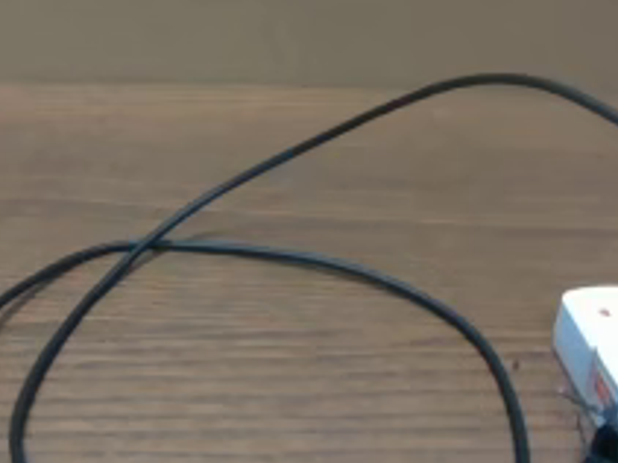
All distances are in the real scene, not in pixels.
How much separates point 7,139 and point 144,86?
0.112 m

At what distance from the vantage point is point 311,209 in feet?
1.645

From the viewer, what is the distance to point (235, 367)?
392mm

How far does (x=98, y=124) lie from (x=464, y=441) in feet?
0.979

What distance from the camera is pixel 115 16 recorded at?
59.8 cm

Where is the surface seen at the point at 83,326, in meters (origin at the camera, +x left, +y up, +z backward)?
(0.096, -0.041, -0.403)

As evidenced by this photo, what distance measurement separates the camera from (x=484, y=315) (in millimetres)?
440

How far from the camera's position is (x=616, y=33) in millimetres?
636

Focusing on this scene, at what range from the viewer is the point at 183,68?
2.038 feet

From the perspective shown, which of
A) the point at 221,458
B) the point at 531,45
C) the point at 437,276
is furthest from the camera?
the point at 531,45

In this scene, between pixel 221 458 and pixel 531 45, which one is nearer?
pixel 221 458

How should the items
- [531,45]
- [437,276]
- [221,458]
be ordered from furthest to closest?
1. [531,45]
2. [437,276]
3. [221,458]

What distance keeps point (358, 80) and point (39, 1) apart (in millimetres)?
216

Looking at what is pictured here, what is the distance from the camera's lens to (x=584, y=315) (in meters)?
0.398

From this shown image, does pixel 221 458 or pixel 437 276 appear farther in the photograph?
pixel 437 276

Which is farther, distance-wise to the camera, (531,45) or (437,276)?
(531,45)

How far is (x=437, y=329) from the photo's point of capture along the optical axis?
1.400ft

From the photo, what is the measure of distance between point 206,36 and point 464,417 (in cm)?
32.4

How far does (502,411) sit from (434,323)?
0.053 m

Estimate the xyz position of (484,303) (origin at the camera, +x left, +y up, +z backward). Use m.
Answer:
(-0.074, -0.030, -0.446)

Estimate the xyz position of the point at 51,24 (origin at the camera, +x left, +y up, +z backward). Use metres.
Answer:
(0.168, 0.135, -0.596)

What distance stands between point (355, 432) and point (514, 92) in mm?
337

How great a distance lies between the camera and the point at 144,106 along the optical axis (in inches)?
23.20
